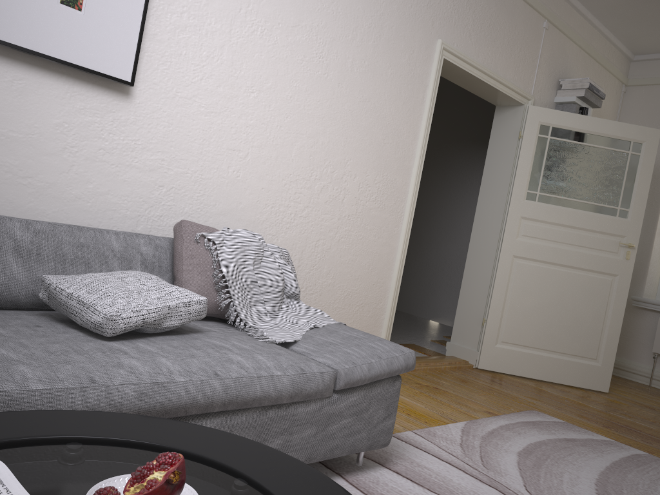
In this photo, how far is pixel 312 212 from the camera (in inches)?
129

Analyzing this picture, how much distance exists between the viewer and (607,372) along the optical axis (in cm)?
461

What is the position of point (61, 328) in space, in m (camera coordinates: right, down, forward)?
(-0.91, 0.25, 1.79)

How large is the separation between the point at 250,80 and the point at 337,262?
1185 millimetres

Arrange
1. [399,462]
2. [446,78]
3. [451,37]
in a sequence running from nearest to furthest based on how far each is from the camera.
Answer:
1. [399,462]
2. [451,37]
3. [446,78]

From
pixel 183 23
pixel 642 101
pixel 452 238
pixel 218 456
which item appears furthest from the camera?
pixel 452 238

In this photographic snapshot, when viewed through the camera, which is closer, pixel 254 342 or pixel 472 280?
pixel 254 342

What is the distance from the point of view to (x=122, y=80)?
7.82ft

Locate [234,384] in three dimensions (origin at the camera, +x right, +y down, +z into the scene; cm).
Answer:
(-35, 40, 167)

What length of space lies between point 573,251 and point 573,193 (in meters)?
0.47

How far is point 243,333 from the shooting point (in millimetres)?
2180

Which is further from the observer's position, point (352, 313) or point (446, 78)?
point (446, 78)

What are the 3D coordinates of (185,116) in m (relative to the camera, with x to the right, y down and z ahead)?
(-0.78, -0.62, 2.67)

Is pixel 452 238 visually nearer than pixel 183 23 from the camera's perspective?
No

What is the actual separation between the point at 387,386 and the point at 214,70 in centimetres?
168

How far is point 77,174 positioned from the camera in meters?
2.38

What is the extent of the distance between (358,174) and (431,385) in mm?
1497

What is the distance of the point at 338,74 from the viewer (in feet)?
10.7

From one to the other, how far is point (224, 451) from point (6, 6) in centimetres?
188

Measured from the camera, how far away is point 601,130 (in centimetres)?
456

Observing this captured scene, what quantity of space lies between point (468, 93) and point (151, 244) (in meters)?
5.82

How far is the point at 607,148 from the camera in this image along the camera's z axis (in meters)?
4.58

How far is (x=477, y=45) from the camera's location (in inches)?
161
